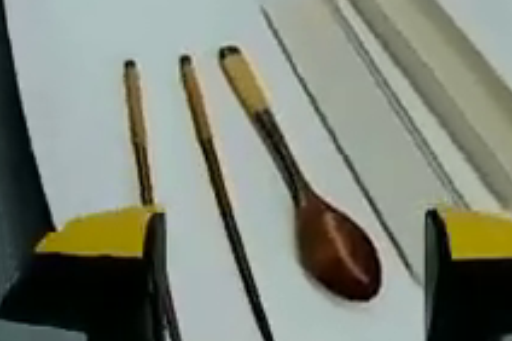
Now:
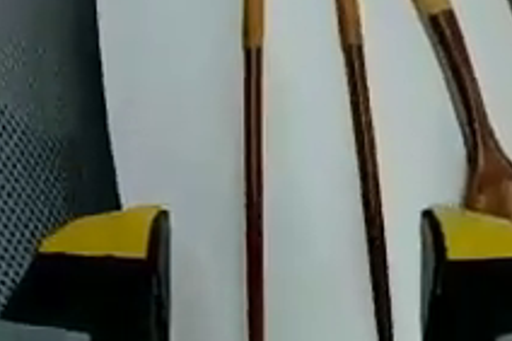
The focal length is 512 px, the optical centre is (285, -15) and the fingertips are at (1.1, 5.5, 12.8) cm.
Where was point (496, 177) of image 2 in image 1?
[317, 215]
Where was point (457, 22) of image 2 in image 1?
[274, 117]
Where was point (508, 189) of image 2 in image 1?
[326, 220]
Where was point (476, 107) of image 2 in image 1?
[295, 170]
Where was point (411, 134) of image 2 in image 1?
[255, 193]
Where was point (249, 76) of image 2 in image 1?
[140, 163]
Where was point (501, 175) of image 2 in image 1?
[320, 213]
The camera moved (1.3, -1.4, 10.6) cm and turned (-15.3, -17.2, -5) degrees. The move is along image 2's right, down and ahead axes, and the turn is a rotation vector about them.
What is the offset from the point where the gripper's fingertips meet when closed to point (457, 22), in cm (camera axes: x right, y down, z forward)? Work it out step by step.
Match in image 1: (274, 117)
Lens distortion: too large to triangulate
Depth ≈ 20.2 cm
Right of the camera ≈ 7.1 cm
Down from the camera ≈ 1.5 cm
Offset = (right, down, depth) - fingertips = (7.1, 1.5, 20.2) - (1.1, 5.5, 12.8) = (6.0, -4.0, 7.4) cm
Would the fingertips close on that exact spot? no
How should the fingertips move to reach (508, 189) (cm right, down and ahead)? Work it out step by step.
Match in image 1: (326, 220)
Lens distortion: large, but it mostly cancels out here
With the camera's turn undone = (326, 220) rotated by (15.3, 17.2, 5) degrees = (465, 87)
Parallax in y = 87 - 189 = -102 px
Pixels from centre = 87 - (-15) = 102 px
Depth = (focal length * move down - pixels from centre * move ahead) / parallax = (512 * (-1.4) - 102 * 10.6) / (-102) = (-716.8 - 1081.2) / (-102) = -1798 / (-102) = 17.6 cm
Right of the camera ≈ 8.8 cm
Down from the camera ≈ 8.0 cm
Offset = (right, down, depth) - fingertips = (8.8, 8.0, 17.6) - (1.1, 5.5, 12.8) = (7.7, 2.5, 4.8) cm
Would the fingertips close on that exact spot? no
